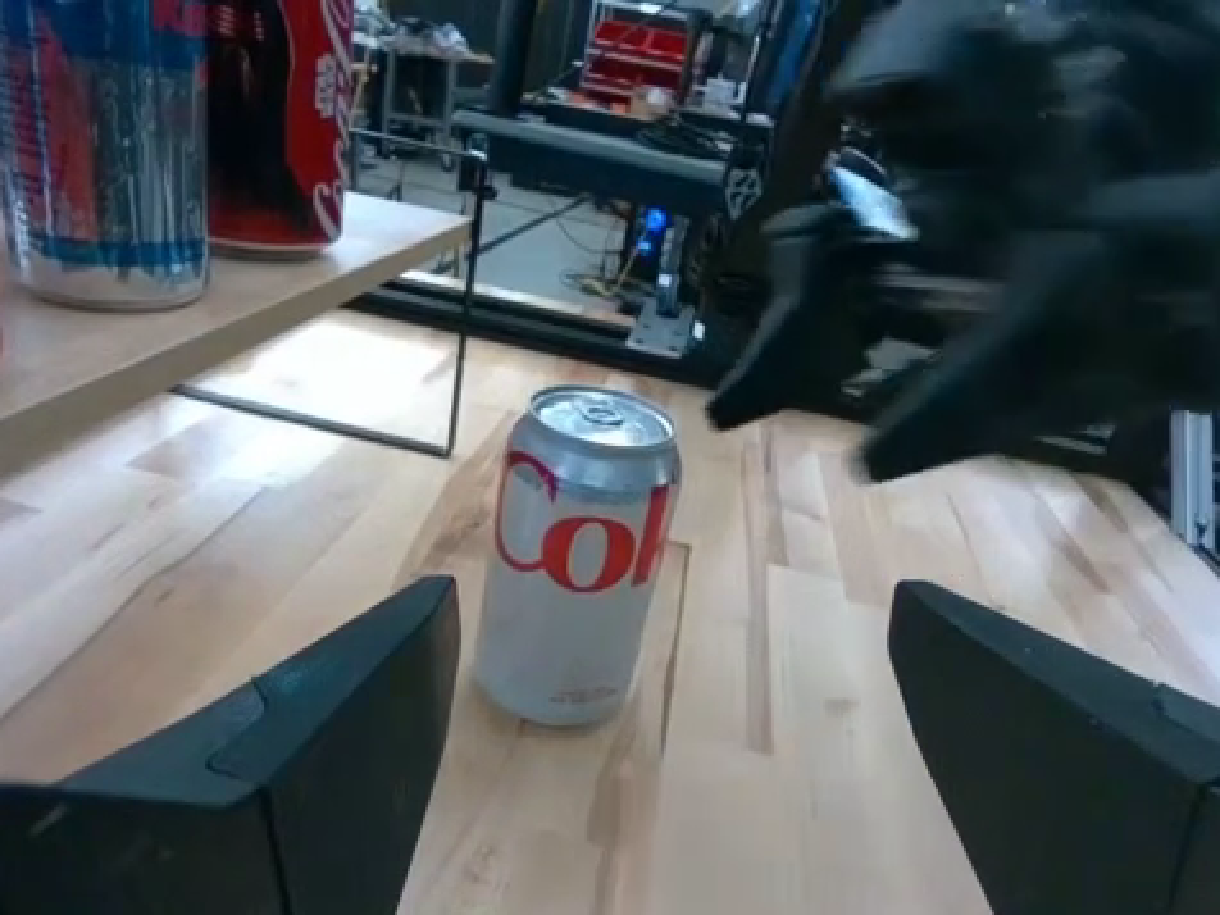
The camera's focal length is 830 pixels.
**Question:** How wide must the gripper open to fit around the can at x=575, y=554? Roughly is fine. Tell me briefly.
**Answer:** 0.06 m, roughly.

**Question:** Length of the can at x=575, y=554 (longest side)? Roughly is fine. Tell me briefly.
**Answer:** About 0.13 m.

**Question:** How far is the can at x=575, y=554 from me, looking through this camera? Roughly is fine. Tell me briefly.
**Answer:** Roughly 0.29 m from the viewpoint.

